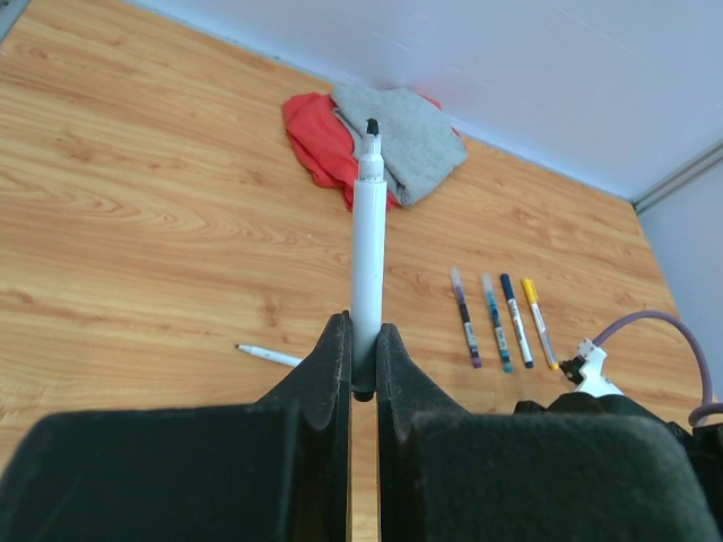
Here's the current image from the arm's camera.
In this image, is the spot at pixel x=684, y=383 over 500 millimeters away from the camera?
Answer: Yes
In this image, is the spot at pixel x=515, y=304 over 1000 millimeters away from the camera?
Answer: No
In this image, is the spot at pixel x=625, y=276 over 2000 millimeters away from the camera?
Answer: No
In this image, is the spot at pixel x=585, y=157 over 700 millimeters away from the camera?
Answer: Yes
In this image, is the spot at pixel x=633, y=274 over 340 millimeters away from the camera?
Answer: Yes
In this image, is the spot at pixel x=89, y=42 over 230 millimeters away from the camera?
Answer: Yes
